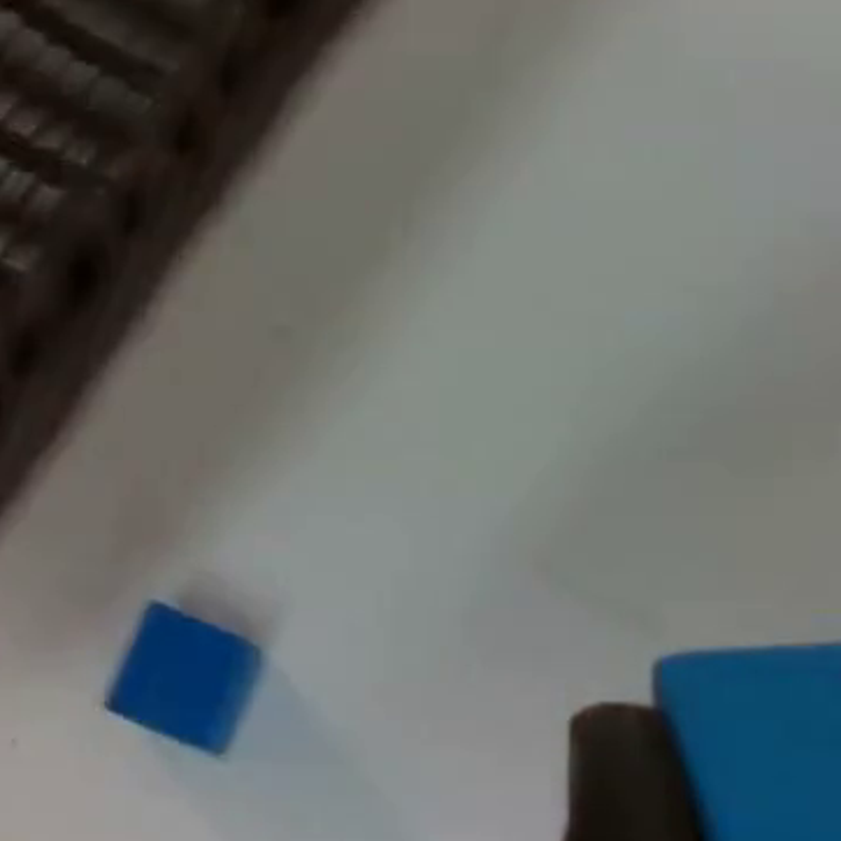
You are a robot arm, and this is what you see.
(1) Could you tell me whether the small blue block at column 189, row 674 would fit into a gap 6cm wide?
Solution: yes
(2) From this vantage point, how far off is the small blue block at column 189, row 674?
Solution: 35.0cm
